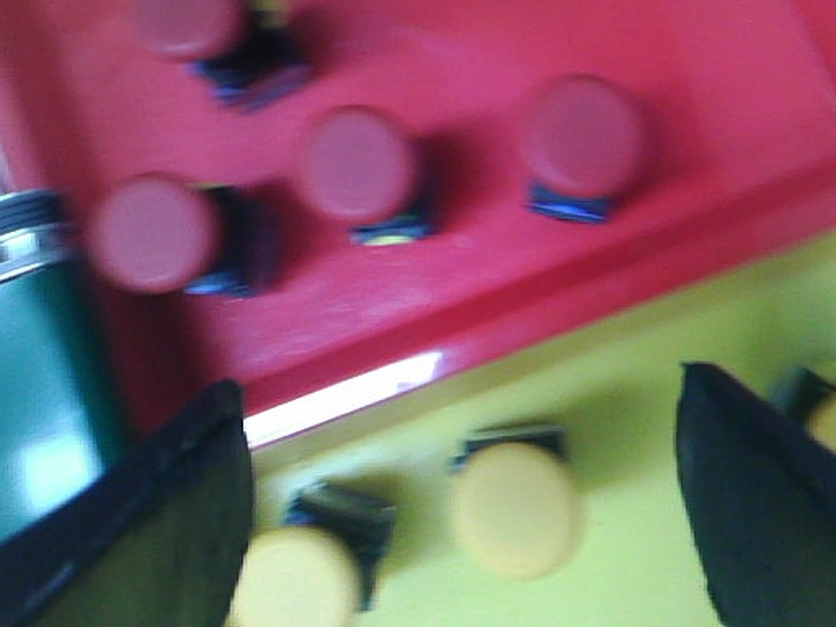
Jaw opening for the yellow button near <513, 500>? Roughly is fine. Around 4 centimetres across.
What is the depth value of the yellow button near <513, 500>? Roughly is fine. The depth is 23 centimetres.
